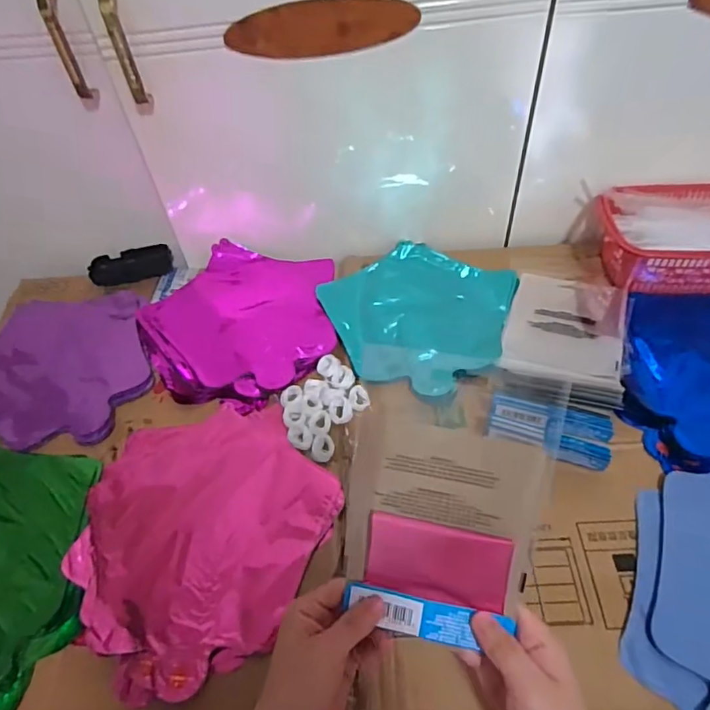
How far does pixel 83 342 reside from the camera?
641mm

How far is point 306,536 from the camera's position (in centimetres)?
47.2

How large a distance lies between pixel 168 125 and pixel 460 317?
41.1 cm

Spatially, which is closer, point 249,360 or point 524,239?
point 249,360

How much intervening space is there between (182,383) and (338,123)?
35.9 centimetres

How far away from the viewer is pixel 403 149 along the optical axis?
2.225 feet

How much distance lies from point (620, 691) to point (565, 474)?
0.179 metres

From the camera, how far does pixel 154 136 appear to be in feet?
2.078

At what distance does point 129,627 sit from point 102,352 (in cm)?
33.2

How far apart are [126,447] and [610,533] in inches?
19.15

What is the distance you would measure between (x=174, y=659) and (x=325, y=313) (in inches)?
15.85

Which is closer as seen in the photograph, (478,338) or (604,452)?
(604,452)

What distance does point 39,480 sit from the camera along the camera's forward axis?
20.70 inches

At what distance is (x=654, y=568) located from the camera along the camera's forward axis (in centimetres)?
44.2

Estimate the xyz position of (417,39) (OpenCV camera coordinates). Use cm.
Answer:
(6.7, -34.1, 59.9)

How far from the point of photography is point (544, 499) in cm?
48.7

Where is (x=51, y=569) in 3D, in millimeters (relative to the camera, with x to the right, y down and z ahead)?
(-275, 195, 461)

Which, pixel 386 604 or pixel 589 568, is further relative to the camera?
pixel 589 568

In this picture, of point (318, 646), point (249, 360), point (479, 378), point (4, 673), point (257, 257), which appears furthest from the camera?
point (257, 257)

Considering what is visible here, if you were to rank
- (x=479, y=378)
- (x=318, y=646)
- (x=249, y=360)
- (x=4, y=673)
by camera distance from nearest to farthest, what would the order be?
(x=318, y=646)
(x=4, y=673)
(x=479, y=378)
(x=249, y=360)

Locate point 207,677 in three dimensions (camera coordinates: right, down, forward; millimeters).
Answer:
(-118, 259, 404)

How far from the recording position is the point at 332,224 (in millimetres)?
720

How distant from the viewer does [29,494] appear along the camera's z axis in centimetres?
51.5
